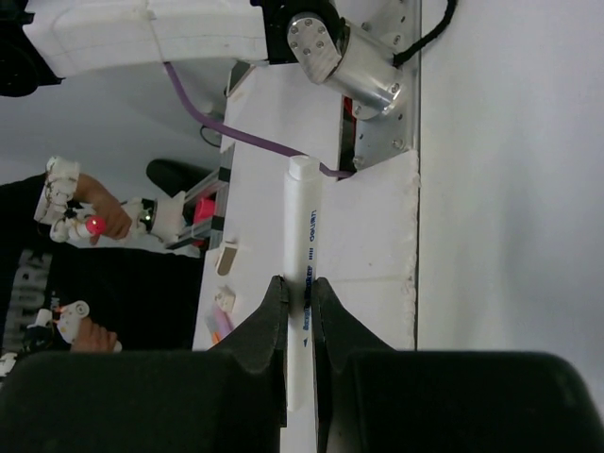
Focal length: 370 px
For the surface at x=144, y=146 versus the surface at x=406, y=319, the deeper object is the surface at x=144, y=146.
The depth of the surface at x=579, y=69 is 25.1 cm.
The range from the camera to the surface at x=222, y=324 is 65.4 cm.
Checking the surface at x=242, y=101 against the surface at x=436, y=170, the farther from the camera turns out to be the surface at x=242, y=101.
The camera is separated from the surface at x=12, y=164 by 152.8 cm.
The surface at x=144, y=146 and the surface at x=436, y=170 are 147.8 cm apart.
